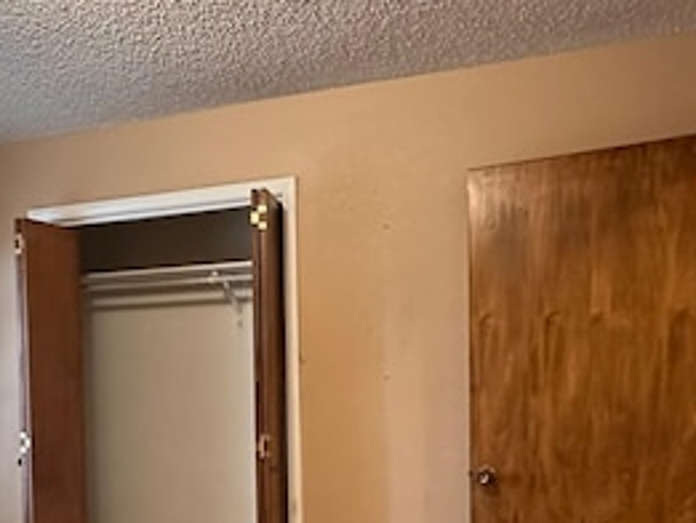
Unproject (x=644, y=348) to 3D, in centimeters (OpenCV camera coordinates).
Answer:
(95, 30, 248)

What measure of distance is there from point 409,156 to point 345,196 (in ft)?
0.95

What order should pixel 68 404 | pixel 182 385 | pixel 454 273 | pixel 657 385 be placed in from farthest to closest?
1. pixel 182 385
2. pixel 68 404
3. pixel 454 273
4. pixel 657 385

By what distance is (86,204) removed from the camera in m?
3.50

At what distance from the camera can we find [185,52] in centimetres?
279

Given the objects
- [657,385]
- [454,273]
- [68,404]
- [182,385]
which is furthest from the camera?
[182,385]

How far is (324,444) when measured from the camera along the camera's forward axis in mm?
3000

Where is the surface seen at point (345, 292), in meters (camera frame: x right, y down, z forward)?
(-0.02, 0.14, 3.05)

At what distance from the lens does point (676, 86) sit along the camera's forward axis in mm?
2796

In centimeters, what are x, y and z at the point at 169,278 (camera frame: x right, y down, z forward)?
(-100, 12, 421)

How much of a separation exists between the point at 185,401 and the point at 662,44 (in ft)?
9.25

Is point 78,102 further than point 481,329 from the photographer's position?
Yes

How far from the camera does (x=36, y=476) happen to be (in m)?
3.15

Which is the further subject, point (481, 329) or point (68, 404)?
point (68, 404)

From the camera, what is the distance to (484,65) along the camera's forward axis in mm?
2994

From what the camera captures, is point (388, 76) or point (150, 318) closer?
point (388, 76)

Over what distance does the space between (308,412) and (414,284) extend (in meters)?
0.67

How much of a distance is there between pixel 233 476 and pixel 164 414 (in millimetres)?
540

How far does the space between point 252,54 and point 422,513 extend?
1.80 m

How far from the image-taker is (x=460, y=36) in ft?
9.04

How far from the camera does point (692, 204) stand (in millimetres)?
2485

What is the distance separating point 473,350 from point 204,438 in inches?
78.2

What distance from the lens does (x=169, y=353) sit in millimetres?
4201
